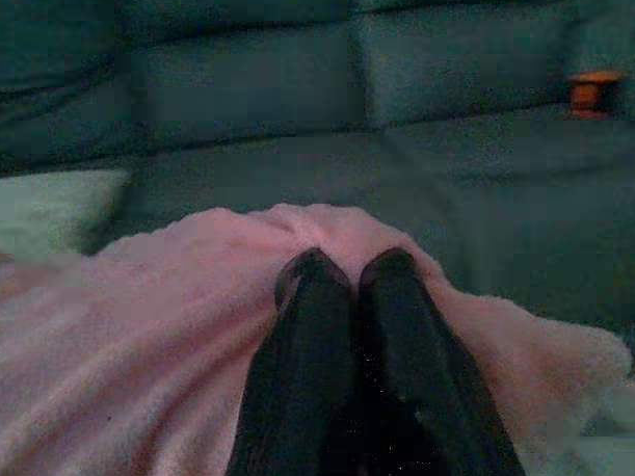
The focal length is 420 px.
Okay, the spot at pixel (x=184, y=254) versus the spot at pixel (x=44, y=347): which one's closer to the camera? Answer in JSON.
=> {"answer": "spot at pixel (x=44, y=347)"}
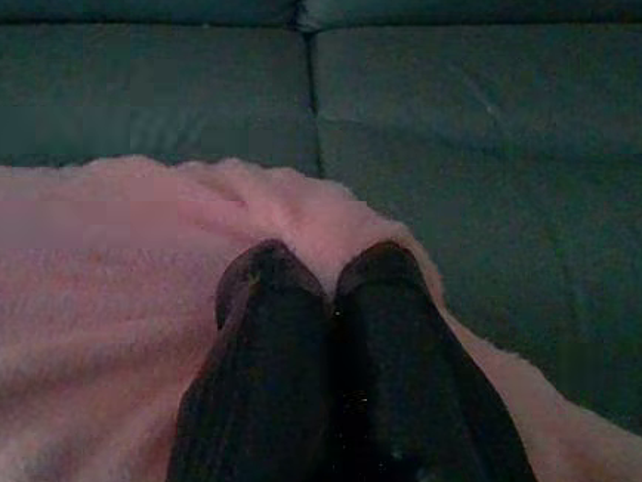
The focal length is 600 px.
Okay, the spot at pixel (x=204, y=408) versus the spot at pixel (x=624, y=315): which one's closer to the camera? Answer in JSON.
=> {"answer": "spot at pixel (x=204, y=408)"}
